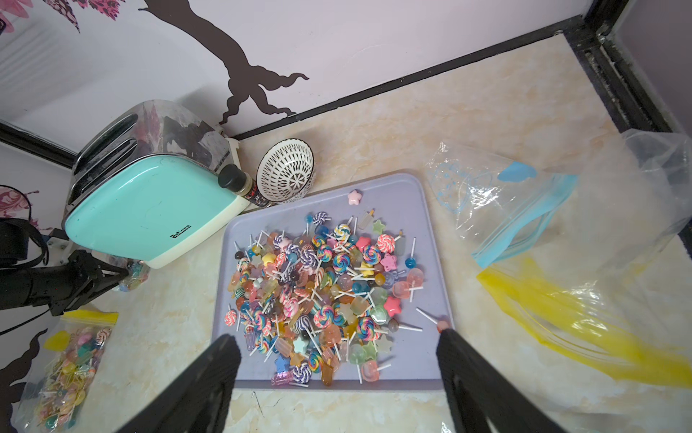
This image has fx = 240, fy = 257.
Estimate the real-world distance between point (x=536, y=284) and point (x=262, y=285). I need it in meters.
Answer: 0.384 meters
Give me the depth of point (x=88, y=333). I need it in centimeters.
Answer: 52.4 centimeters
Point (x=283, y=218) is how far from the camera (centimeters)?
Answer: 46.5 centimeters
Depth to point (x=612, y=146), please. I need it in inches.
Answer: 12.4 inches
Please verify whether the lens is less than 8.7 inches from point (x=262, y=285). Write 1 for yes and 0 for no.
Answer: 0
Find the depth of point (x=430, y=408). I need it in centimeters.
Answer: 28.6 centimeters
